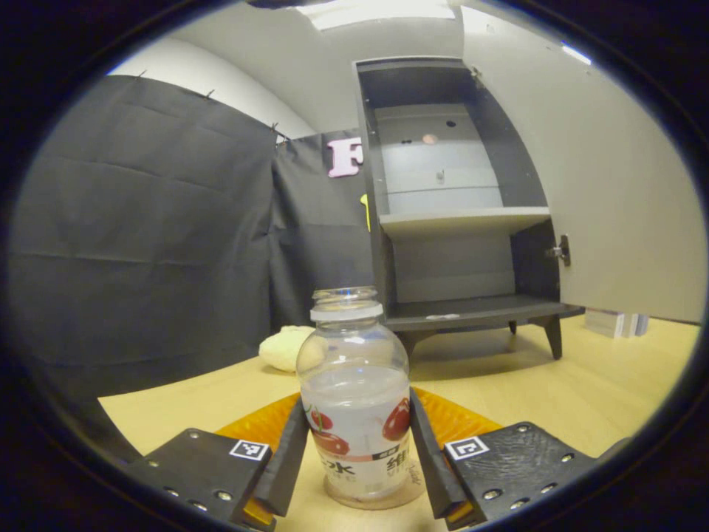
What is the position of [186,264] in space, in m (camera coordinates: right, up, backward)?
(-0.634, 0.008, -0.731)

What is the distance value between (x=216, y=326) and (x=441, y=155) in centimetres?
107.8

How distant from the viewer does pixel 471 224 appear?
0.43m

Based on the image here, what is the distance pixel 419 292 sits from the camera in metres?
0.64

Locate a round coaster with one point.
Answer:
(412, 494)

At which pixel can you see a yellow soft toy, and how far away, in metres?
(283, 347), 0.464 metres

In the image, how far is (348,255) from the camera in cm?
96.6

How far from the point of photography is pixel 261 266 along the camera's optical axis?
3.329 feet

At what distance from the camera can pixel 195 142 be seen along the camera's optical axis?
30.19 inches

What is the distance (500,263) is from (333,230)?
68.1 centimetres

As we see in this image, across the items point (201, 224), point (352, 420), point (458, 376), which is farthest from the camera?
point (201, 224)

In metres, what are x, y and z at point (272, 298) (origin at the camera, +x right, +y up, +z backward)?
(-0.378, -0.167, -1.030)

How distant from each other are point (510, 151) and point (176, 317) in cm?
119.5

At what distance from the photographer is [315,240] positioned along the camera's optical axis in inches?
39.88

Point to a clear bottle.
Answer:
(356, 391)

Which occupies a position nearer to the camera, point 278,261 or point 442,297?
point 442,297

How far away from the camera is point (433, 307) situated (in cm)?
51.7

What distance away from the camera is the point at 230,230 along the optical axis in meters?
0.92

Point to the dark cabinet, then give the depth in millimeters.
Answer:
[455, 214], 372 millimeters

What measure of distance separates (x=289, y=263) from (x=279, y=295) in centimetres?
17.0

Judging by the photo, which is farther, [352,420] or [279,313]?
[279,313]
